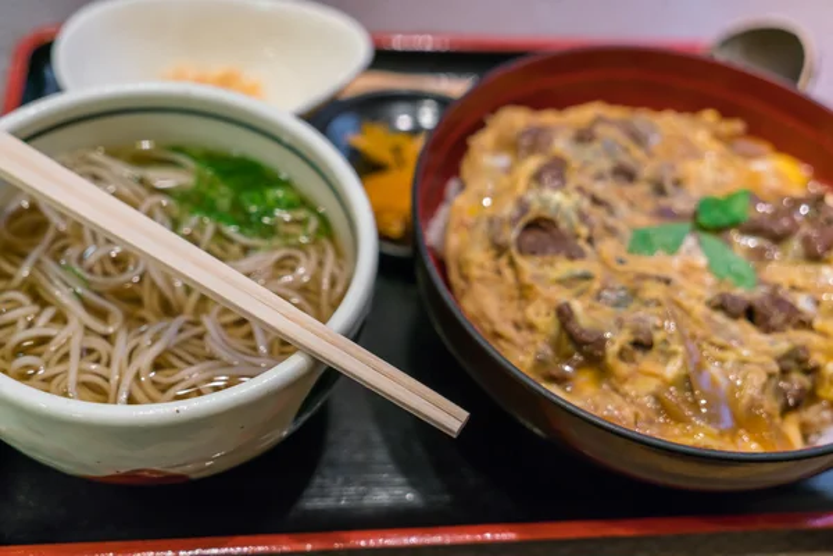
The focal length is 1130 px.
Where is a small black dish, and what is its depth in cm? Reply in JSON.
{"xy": [383, 113], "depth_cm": 48.3}
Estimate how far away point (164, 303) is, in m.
0.381
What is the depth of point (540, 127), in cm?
44.6
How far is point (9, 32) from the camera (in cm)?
53.2
